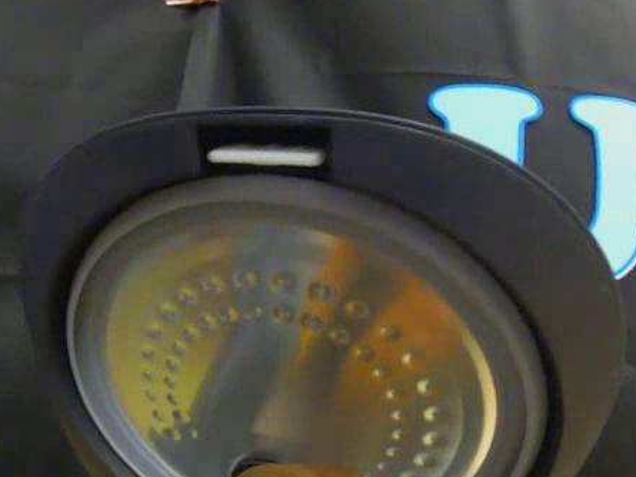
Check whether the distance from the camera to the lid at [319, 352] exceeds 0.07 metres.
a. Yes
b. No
a. Yes

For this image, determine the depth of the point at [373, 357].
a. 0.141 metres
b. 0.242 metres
a. 0.141 metres

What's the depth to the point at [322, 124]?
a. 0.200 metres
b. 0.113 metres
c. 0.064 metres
b. 0.113 metres

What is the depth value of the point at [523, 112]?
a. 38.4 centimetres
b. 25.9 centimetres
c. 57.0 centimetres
c. 57.0 centimetres

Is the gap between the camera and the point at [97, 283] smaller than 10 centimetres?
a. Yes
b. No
b. No

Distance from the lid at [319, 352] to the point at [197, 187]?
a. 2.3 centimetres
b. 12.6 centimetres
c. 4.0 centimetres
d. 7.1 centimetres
d. 7.1 centimetres

